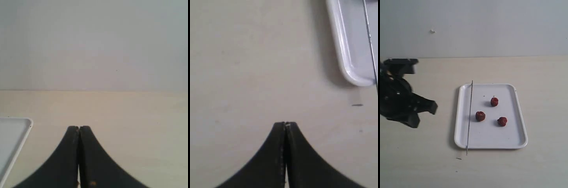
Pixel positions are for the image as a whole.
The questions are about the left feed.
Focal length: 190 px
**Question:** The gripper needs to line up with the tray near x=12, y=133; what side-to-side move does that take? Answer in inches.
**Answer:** left: 6.2 in

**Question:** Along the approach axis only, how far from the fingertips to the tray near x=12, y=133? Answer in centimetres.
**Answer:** 30.5 cm

